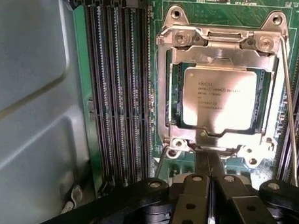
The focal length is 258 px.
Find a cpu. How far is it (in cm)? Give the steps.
Position in the image: (221, 98)
Edges: (182, 99), (253, 104)
Apparent size = sqrt((253 - 182)**2 + (104 - 99)**2) = 71 px
Actual size ~ 4.2 cm
Distance = focal length * actual size / apparent size = 258 * 4.2 / 71 = 15.3 cm
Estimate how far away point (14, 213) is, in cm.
12.6
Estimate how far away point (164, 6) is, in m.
0.147
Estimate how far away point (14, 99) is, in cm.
11.8
